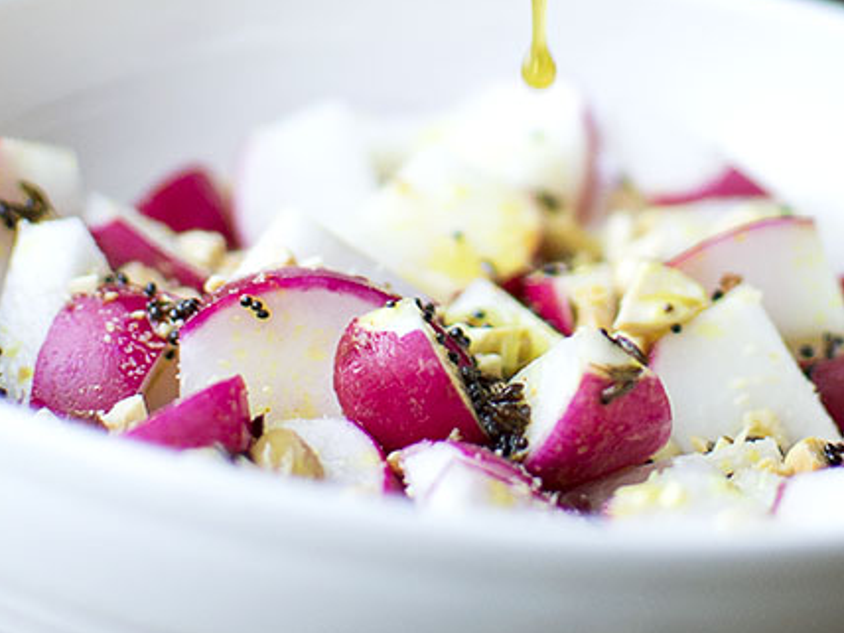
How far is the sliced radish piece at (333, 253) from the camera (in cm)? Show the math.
Edge pixels: (227, 273), (415, 290)
True size ≈ 2.7 cm
Apparent size = sqrt((415 - 227)^2 + (290 - 273)^2) = 189 px
Focal length ≈ 3630 px
Distance = focal length * true size / apparent size = 3630 * 2.7 / 189 = 51.9 cm
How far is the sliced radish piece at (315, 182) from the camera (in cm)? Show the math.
Edge pixels: (233, 186), (373, 153)
True size ≈ 2.3 cm
Apparent size = sqrt((373 - 233)^2 + (186 - 153)^2) = 144 px
Distance = focal length * true size / apparent size = 3630 * 2.3 / 144 = 58.0 cm
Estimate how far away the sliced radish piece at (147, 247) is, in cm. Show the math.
Edge pixels: (86, 225), (210, 273)
True size ≈ 2.0 cm
Apparent size = sqrt((210 - 86)^2 + (273 - 225)^2) = 133 px
Distance = focal length * true size / apparent size = 3630 * 2.0 / 133 = 54.6 cm
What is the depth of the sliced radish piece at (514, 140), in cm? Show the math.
Edge pixels: (432, 137), (597, 138)
True size ≈ 2.6 cm
Apparent size = sqrt((597 - 432)^2 + (138 - 137)^2) = 165 px
Distance = focal length * true size / apparent size = 3630 * 2.6 / 165 = 57.2 cm
